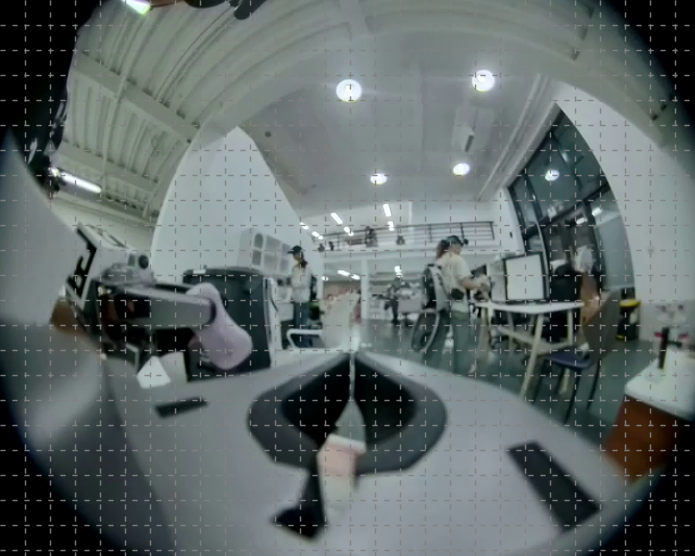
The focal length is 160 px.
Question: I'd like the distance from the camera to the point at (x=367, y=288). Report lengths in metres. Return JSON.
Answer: {"answer_m": 6.05}

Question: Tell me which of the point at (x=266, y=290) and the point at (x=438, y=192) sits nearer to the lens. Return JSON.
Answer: {"answer": "point at (x=266, y=290)"}

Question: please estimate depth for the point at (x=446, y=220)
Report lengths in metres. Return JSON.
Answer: {"answer_m": 5.69}

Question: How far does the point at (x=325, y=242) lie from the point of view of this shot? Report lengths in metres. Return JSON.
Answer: {"answer_m": 7.68}

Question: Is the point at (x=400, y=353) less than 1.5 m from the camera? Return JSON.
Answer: {"answer": false}

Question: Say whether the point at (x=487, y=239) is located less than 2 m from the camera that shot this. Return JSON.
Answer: {"answer": false}

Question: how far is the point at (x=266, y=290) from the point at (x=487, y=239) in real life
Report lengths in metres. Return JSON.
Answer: {"answer_m": 7.08}

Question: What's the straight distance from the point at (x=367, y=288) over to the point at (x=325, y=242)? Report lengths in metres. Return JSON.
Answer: {"answer_m": 3.22}

